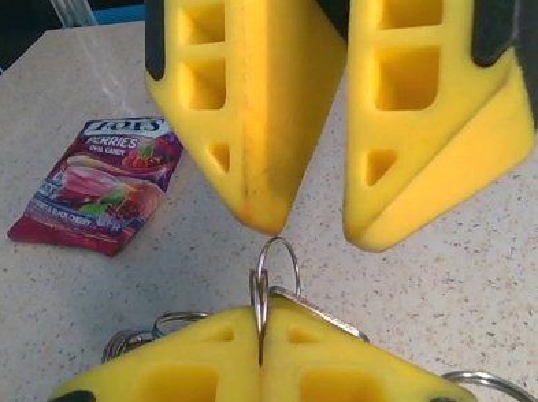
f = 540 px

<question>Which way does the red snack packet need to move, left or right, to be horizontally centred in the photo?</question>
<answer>Right.</answer>
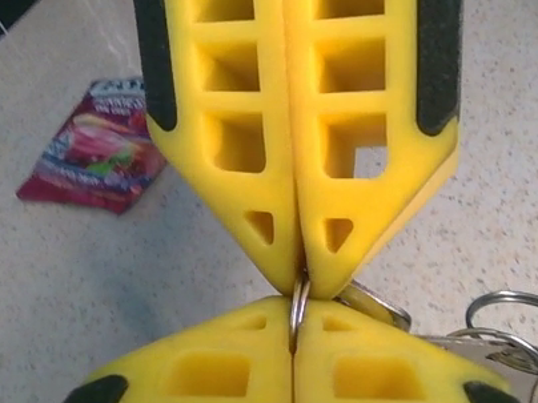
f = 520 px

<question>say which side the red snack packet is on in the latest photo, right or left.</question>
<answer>Left.</answer>
